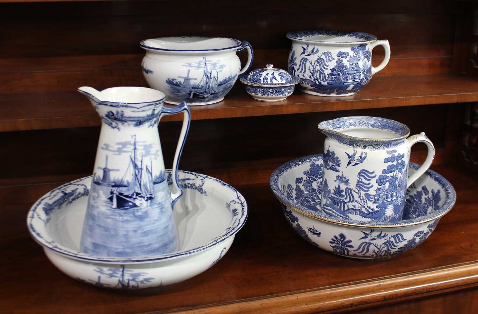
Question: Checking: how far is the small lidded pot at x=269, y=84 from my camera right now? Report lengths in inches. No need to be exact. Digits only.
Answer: 67

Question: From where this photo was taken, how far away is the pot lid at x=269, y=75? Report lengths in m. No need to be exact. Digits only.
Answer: 1.70

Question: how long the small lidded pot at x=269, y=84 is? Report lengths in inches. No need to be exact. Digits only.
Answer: 5

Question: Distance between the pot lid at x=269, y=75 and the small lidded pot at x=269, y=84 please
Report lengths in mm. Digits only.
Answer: 24

